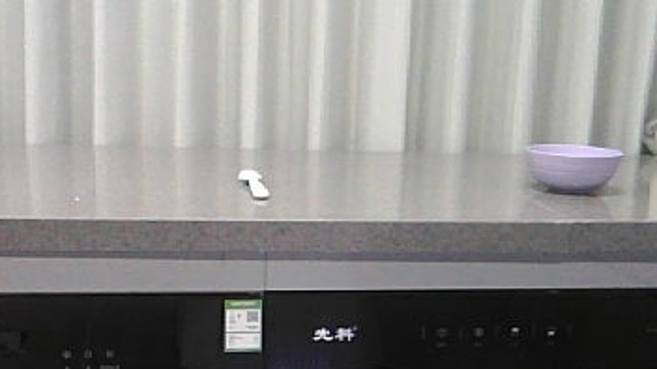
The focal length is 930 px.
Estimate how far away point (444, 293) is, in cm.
111.4
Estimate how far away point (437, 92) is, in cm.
170.1
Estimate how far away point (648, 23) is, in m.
1.706
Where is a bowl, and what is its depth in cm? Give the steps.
Pixel: (566, 167)
Opposite edges: (530, 168), (614, 168)
Size in pixels = 614 − 530 = 84 px
True size ≈ 11.0 cm
Depth = focal length × true size ÷ size in pixels = 930 × 11.0 ÷ 84 = 121.8 cm
